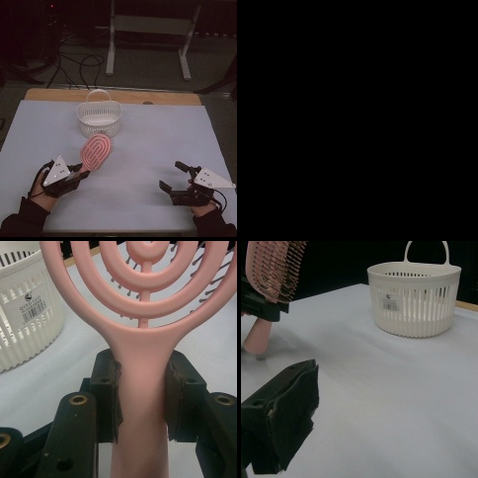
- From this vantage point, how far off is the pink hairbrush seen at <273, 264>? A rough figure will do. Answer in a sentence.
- That's 0.23 m.
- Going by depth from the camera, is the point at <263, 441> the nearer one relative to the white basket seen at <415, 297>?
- Yes.
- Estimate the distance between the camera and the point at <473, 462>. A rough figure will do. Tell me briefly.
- Estimated at 0.16 m.
